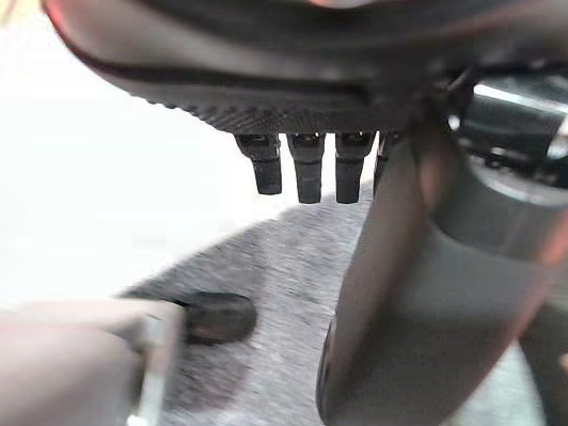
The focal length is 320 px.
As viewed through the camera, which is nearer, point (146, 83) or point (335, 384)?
point (146, 83)

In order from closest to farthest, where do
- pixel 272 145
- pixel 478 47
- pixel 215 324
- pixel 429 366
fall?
pixel 478 47
pixel 429 366
pixel 272 145
pixel 215 324

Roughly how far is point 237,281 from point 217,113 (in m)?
0.445

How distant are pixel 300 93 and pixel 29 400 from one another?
0.440 ft

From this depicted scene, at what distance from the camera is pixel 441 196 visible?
54 millimetres

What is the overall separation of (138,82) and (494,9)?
0.061 m

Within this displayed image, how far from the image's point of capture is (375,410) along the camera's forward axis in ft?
0.295

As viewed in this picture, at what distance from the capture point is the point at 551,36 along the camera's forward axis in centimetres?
4.4

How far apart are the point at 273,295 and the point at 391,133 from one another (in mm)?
429

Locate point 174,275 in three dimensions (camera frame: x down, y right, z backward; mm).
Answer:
(93, -158, -496)

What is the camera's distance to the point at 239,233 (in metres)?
0.517

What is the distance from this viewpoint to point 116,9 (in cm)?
5.1

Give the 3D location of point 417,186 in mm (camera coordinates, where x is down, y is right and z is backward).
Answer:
(-5, 26, -60)

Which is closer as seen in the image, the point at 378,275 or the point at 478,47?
the point at 478,47

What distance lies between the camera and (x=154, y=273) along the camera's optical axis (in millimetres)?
495

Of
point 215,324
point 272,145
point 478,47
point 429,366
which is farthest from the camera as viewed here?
point 215,324

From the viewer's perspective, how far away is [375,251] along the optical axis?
0.251 feet

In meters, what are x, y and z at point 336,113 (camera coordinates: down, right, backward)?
(-0.022, 0.012, -0.071)

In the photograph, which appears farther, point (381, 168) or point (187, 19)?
point (381, 168)

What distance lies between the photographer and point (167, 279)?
0.494m

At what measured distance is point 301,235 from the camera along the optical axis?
52.1 centimetres

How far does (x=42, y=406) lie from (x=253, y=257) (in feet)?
1.285

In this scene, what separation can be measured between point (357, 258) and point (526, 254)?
0.147ft
